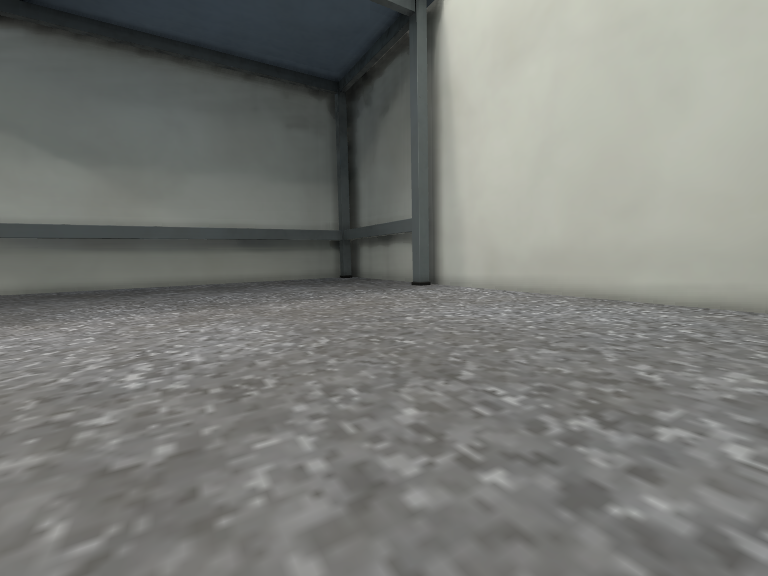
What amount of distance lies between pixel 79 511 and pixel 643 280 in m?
0.724

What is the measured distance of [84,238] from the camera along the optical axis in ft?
3.410

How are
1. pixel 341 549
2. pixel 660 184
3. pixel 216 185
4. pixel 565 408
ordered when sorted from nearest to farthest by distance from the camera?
pixel 341 549
pixel 565 408
pixel 660 184
pixel 216 185

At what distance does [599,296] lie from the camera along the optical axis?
65.2 centimetres

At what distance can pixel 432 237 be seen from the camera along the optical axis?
1.059 metres

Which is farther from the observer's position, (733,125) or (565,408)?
(733,125)

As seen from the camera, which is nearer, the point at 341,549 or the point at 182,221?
the point at 341,549

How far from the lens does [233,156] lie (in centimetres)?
128.3

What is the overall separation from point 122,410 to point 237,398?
0.064m

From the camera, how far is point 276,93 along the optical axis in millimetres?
1346

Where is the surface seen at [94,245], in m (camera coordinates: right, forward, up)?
(-0.910, 1.095, 0.134)

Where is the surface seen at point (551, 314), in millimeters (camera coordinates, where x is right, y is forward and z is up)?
(239, 497, -38)

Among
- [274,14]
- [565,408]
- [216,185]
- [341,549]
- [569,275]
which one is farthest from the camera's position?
[216,185]

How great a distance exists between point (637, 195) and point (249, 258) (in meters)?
1.203

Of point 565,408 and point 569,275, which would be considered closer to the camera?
point 565,408

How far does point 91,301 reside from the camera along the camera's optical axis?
791 millimetres

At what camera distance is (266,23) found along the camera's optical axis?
3.436 feet

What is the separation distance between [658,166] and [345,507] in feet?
2.258

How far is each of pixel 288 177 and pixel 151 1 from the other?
2.005 ft

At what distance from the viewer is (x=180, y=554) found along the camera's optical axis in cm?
10.4

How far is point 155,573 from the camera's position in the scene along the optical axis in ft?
0.322

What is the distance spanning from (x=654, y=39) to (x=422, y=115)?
0.543 metres

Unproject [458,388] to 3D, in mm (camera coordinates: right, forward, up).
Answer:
(49, 229, -66)
